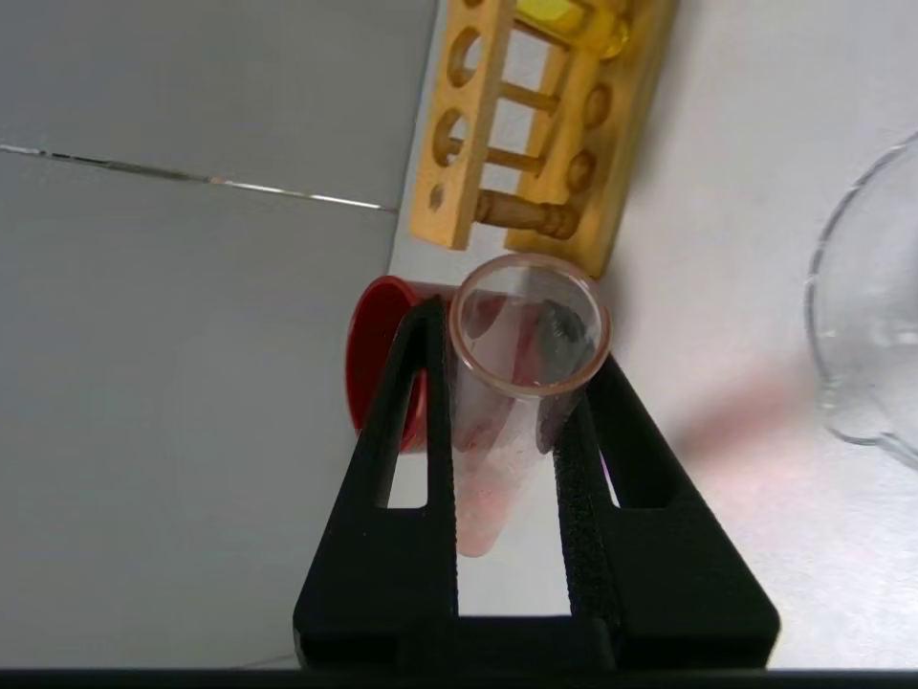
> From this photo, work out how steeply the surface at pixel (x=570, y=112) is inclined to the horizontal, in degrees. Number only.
3
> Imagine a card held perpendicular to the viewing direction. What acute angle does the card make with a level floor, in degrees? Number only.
56
